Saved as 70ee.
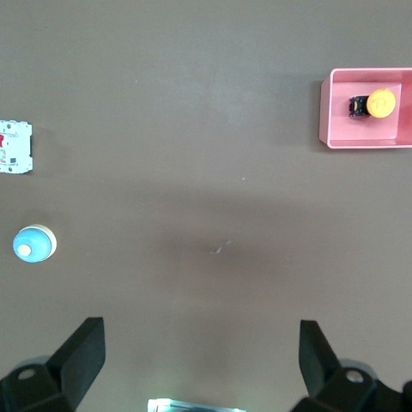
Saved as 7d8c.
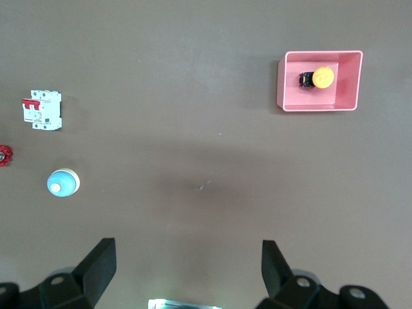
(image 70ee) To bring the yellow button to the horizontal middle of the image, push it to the left.
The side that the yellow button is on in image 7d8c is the right.
